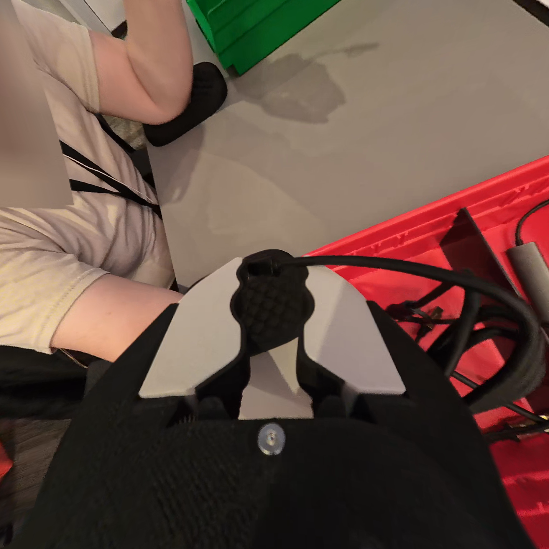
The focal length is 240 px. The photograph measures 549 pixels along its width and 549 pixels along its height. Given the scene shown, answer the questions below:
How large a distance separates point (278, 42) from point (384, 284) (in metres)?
0.454

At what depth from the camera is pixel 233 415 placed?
0.954ft

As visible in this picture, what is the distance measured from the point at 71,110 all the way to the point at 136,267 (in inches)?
9.64

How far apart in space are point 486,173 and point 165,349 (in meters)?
0.362

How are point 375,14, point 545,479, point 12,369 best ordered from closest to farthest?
point 545,479 → point 375,14 → point 12,369

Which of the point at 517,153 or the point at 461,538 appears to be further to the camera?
the point at 517,153

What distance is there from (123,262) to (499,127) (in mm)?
545

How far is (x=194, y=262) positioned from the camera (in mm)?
374

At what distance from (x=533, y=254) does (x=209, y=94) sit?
0.513 metres

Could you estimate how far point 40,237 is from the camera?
281 mm

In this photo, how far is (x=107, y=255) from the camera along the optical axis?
14.52 inches

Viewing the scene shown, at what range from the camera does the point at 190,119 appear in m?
0.437

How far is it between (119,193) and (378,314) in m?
0.453

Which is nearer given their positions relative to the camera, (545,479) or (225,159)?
(545,479)

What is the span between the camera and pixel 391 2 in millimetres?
361

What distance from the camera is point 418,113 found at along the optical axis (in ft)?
1.011

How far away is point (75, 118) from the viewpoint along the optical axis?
0.347 meters

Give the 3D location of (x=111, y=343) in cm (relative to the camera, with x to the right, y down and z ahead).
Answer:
(-17.0, 7.2, 24.9)

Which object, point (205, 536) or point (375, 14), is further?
point (375, 14)

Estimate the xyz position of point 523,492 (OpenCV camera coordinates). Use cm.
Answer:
(16.9, 14.8, 16.1)

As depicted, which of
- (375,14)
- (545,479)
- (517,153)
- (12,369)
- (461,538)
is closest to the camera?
(461,538)

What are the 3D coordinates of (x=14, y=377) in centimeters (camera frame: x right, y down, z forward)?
(-56.5, 22.3, 52.1)

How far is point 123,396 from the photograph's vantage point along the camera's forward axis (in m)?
0.062
